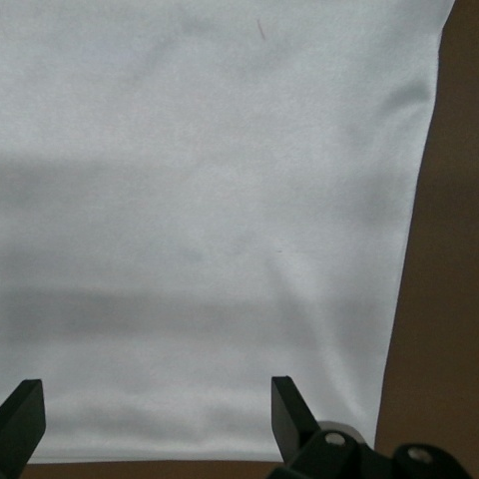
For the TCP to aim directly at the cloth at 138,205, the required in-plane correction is 0.017m left and 0.073m up.
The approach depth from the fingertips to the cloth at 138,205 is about 0.089m.
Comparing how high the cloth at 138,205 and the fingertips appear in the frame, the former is higher.
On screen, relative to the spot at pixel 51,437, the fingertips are higher.
